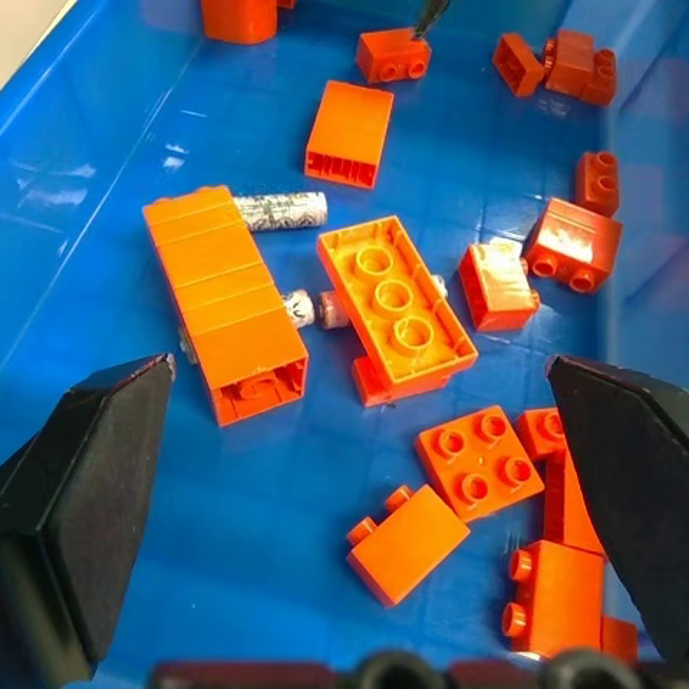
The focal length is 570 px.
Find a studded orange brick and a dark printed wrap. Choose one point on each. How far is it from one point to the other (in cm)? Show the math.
Studded orange brick: at (396, 303), depth ≈ 17.5 cm
Dark printed wrap: at (279, 211), depth ≈ 20.1 cm
Gap in the image plane ≈ 5.1 cm
Depth gap = 20.1 - 17.5 = 2.6 cm
Total distance = sqrt(gap in the image plane^2 + depth gap^2) = sqrt(5.1^2 + 2.6^2) = 5.7 cm
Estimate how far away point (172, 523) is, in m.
0.157
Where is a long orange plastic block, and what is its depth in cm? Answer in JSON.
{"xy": [224, 299], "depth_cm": 16.3}
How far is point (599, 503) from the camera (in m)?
0.085
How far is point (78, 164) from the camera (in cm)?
19.1
